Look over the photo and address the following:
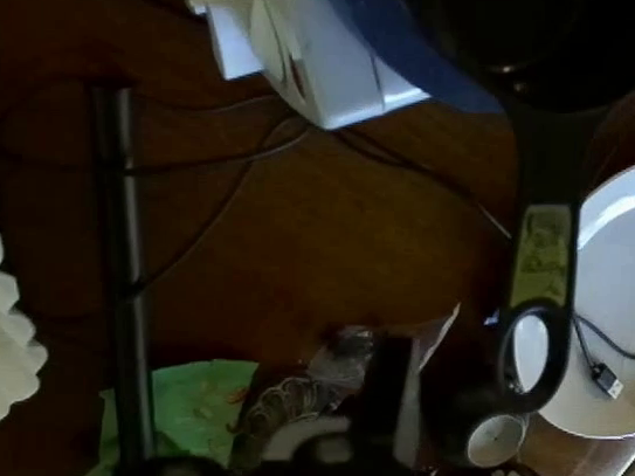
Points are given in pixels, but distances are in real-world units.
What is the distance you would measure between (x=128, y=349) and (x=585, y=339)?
30.6cm

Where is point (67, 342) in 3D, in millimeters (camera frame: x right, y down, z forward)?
(-133, 58, 500)

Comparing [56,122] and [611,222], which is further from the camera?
[611,222]

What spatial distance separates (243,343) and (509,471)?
215 millimetres

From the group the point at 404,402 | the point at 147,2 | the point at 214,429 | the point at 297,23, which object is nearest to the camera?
the point at 404,402

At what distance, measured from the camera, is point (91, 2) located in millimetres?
433

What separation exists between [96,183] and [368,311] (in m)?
0.190

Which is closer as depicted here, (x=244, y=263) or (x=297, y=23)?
(x=297, y=23)

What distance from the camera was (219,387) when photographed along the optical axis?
1.730 ft

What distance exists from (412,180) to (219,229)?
11.4 cm

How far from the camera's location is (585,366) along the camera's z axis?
0.592 meters

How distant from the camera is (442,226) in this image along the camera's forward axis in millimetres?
528

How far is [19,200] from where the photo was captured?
0.463 meters

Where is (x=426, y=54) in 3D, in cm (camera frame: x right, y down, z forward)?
(3.0, -5.0, 23.6)

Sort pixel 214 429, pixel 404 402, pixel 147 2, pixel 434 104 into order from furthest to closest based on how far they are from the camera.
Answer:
pixel 214 429, pixel 434 104, pixel 147 2, pixel 404 402

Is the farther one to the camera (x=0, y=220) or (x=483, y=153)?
(x=483, y=153)

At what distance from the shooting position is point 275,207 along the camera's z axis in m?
0.496

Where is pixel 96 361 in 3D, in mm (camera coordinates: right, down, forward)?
(-121, 70, 510)

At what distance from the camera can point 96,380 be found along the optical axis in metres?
0.515

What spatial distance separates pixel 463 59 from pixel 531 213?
42 millimetres

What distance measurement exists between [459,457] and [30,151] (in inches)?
12.66

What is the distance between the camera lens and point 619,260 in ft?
1.847

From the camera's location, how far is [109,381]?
516mm
